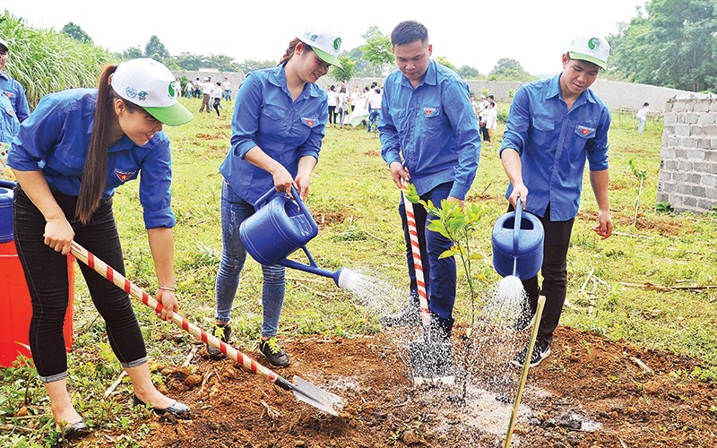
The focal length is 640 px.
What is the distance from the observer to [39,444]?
8.41 feet

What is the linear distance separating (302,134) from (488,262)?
2.86 m

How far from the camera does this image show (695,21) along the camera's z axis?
40.2 metres

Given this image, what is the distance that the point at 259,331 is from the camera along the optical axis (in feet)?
13.0

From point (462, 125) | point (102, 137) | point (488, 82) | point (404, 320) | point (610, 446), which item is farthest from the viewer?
point (488, 82)

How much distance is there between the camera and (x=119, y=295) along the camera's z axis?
2.69 meters

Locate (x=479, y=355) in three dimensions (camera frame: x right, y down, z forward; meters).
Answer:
(0.71, 0.76, 3.70)

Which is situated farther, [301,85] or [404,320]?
[404,320]

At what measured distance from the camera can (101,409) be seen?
279 centimetres

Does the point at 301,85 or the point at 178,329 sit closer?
the point at 301,85

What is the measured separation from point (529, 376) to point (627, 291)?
1.91 meters

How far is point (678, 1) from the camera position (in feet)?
131

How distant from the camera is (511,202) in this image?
123 inches

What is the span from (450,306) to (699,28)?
42061 mm

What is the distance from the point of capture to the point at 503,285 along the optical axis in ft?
9.09

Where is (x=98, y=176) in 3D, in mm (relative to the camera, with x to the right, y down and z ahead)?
(-959, -177, 2348)

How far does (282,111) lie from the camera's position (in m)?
3.20

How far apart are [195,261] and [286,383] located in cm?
260

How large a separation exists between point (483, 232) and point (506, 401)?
363 centimetres

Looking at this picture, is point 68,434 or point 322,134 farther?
point 322,134

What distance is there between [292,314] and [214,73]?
146 feet

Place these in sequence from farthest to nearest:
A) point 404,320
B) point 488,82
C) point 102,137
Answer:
point 488,82 > point 404,320 > point 102,137

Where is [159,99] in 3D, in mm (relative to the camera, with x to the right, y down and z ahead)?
(-713, -444, 2277)
